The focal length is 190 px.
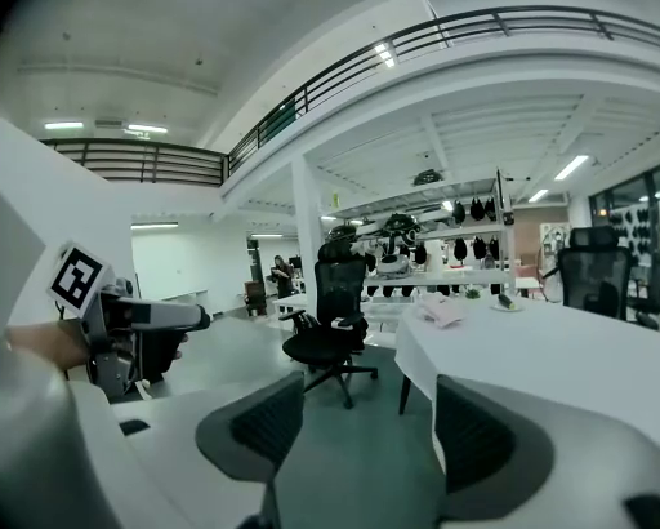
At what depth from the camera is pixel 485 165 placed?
8.807ft

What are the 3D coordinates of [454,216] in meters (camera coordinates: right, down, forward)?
(1.280, -0.535, 1.756)

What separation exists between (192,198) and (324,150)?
305.9 cm

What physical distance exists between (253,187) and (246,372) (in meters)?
2.689

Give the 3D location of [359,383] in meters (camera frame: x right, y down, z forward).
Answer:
(0.205, 0.940, 1.352)

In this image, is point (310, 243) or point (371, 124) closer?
point (371, 124)

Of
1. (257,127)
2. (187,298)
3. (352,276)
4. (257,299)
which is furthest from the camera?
(257,299)

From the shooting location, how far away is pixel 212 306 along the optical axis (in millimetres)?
4489

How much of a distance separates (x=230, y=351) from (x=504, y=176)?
357.9 centimetres

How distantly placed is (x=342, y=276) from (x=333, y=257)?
0.594ft

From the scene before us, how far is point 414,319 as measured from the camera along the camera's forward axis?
71.9 centimetres

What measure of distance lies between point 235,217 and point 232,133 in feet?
7.109

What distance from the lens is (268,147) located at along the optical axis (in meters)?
2.575

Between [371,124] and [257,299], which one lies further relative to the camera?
[257,299]

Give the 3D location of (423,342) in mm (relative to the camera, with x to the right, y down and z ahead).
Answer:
(280, 237, 514)

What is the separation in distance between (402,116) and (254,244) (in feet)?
16.223

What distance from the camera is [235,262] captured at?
5.123 meters

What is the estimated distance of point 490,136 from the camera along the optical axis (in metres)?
1.879

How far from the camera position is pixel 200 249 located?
445.7 cm

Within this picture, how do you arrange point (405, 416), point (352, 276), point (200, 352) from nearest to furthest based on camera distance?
1. point (405, 416)
2. point (352, 276)
3. point (200, 352)

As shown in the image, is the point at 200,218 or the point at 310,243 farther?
the point at 200,218

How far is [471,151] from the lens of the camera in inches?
92.81

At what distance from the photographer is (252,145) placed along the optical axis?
3.379 meters
